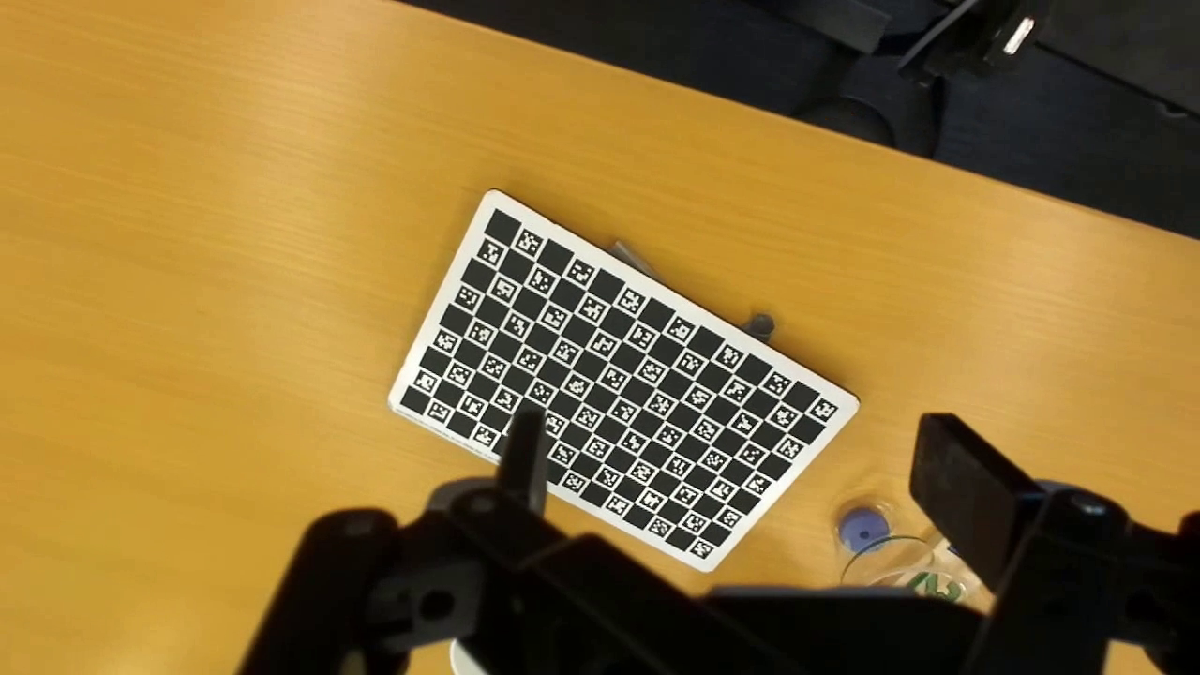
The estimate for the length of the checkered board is 30.2 centimeters.
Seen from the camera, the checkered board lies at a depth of 51.5 centimeters.
